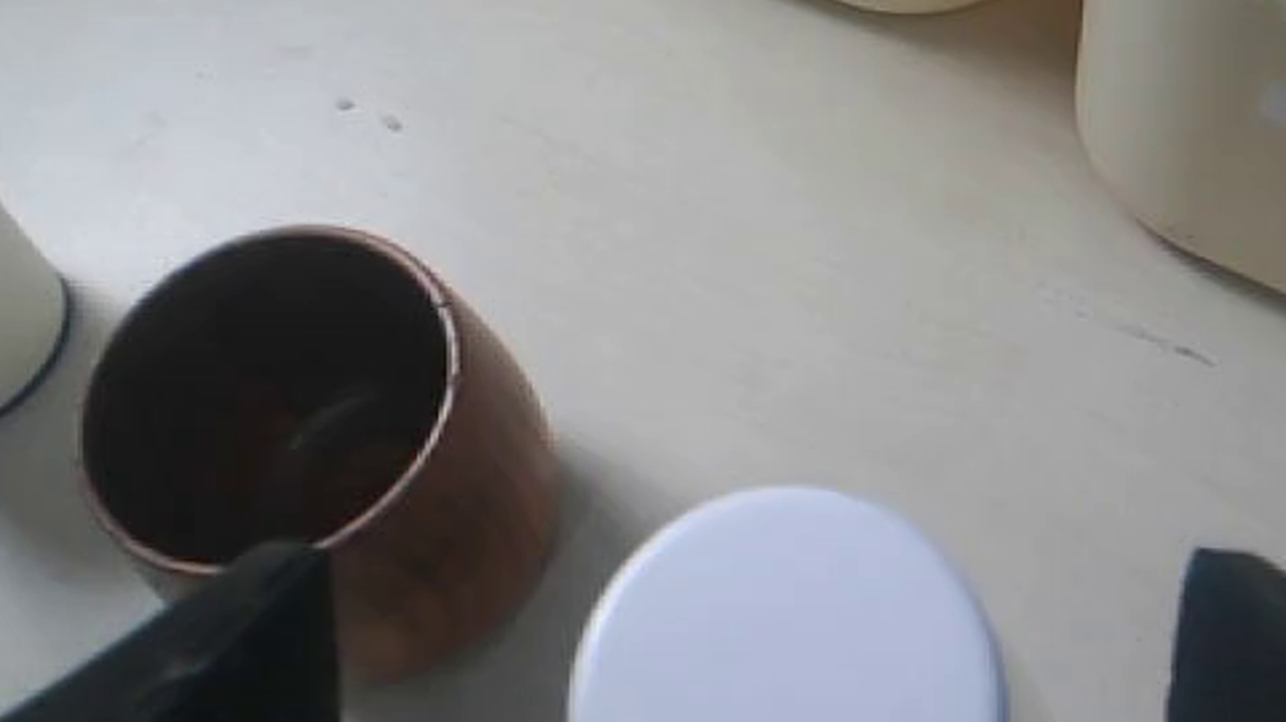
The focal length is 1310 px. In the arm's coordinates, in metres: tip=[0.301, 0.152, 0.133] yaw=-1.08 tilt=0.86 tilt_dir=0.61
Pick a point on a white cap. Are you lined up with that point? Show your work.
White cap: pixel (792, 707)
Where the gripper would land, going straight down: (763, 637)
Error right in the picture: about 0.003 m
Error up in the picture: about -0.007 m
Picture right, in the arm's axes = (cos(yaw), sin(yaw)) = (cos(-1.08), sin(-1.08)) = (0.471, -0.882)
Picture up, in the arm's axes = (-sin(yaw), cos(yaw)) = (0.882, 0.471)
Move = error right * picture right + error up * picture up = 0.003 * (0.471, -0.882) + (-0.007) * (0.882, 0.471) = (-0.005, -0.006) m
Goal = tip + move = (0.301, 0.152) + (-0.005, -0.006) = (0.296, 0.146) m
Length of the move = sqrt((-0.005)^2 + (-0.006)^2) = 0.008 m
Lined up (within 0.02 m)? 0.008 < 0.02, so yes
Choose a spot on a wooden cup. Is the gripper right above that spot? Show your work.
Wooden cup: pixel (322, 437)
Where the gripper would land, going straight down: (763, 637)
Error right in the picture: about -0.106 m
Error up in the picture: about 0.073 m
Picture right, in the arm's axes = (cos(yaw), sin(yaw)) = (cos(-1.08), sin(-1.08)) = (0.471, -0.882)
Picture up, in the arm's axes = (-sin(yaw), cos(yaw)) = (0.882, 0.471)
Move = error right * picture right + error up * picture up = -0.106 * (0.471, -0.882) + 0.073 * (0.882, 0.471) = (0.014, 0.128) m
Goal = tip + move = (0.301, 0.152) + (0.014, 0.128) = (0.315, 0.280) m
Length of the move = sqrt(0.014^2 + 0.128^2) = 0.129 m
Lined up (within 0.02 m)? 0.129 >= 0.02, so no
